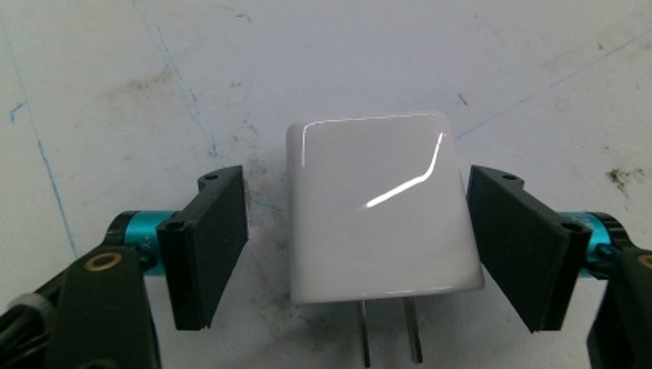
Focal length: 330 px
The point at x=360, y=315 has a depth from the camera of 10cm.
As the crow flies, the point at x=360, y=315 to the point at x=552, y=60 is 12cm.
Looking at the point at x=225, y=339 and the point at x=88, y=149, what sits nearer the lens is the point at x=225, y=339.
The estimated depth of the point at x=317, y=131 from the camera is 9cm.
